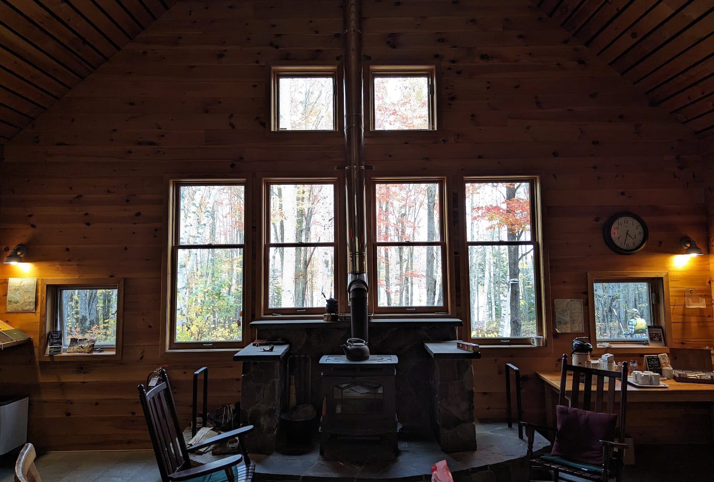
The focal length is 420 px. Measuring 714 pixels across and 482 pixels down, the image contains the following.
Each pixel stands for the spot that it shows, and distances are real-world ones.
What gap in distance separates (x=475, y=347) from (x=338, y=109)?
8.92 feet

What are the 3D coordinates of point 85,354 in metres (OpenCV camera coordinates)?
(-2.65, 1.11, 4.14)

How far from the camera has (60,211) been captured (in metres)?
4.28

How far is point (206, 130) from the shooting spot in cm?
438

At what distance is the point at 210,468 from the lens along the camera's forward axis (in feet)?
7.16

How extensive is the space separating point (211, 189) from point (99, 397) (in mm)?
2296

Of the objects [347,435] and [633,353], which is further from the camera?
[633,353]

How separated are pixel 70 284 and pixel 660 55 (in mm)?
6031

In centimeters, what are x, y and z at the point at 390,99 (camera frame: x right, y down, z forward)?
(36, -150, 450)

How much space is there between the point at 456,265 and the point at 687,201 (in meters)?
2.42

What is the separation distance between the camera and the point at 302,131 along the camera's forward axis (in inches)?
172

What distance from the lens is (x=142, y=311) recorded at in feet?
13.8

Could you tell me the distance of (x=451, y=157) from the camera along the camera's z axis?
14.3ft

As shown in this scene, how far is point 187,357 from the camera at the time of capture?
4.15 m

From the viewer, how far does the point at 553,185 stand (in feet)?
14.3

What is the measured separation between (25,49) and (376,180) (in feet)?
10.8

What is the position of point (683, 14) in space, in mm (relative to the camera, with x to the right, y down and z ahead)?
(2623, -1822, 3412)

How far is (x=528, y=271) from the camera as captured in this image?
4.34 meters

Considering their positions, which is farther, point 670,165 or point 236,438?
point 670,165

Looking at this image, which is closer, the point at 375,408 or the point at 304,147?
the point at 375,408

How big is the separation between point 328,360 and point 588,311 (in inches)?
106
